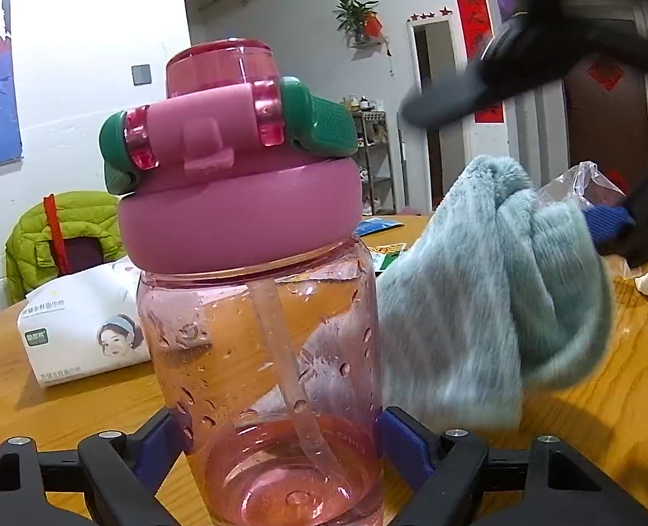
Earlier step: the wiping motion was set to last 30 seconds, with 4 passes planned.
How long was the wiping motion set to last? 30 seconds
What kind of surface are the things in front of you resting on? They are on a yellowish-brown table with a wood-grain top.
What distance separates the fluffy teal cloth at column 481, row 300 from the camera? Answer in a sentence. It's 5.9 inches away.
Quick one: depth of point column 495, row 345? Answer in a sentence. That's 5.7 inches.
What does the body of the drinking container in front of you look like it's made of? It looks like clear, pink-tinted plastic.
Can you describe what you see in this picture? A pink see-through bottle with a green-trimmed lid stands between dark gripper jaws on a wooden table, with a light teal cloth held by another dark gripper beside it, a white tissue pack behind, and a room with red decorations in the background.
